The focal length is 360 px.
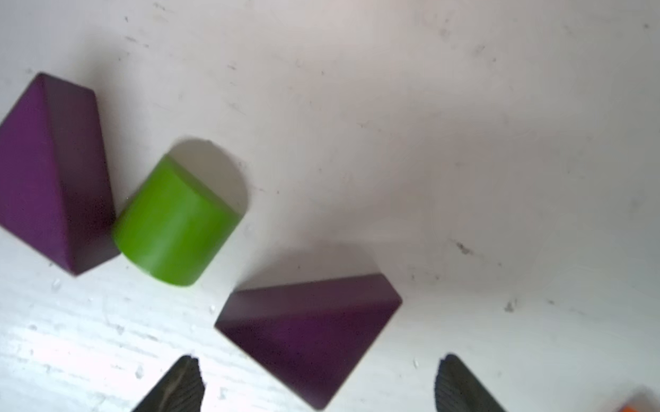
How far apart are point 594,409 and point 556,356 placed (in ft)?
0.09

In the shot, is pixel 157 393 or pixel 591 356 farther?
pixel 591 356

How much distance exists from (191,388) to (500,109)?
0.14 m

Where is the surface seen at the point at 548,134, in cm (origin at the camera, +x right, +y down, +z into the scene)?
(8.7, -2.7, 14.4)

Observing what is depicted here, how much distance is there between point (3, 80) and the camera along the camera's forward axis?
0.12 m

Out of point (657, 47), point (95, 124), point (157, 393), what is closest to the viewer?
point (157, 393)

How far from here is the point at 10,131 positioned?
97mm

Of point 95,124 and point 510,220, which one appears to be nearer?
point 95,124

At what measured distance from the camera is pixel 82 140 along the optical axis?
0.11 meters

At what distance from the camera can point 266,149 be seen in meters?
0.13

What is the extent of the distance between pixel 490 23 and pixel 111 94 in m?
0.15

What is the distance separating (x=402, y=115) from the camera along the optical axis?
0.14m

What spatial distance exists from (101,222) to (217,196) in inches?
1.51

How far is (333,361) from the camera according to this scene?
0.373 feet

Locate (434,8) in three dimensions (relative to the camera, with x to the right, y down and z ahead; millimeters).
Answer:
(41, -72, 135)

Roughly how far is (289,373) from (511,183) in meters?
0.11

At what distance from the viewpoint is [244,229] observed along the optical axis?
0.444 ft

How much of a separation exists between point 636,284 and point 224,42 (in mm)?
188

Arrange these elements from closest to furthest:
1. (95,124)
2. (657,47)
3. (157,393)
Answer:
1. (157,393)
2. (95,124)
3. (657,47)

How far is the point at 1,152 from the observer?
98mm

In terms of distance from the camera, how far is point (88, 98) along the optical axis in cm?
12.0

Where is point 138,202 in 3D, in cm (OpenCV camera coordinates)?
(-6.5, -0.1, 11.9)

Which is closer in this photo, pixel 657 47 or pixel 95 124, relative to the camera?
pixel 95 124
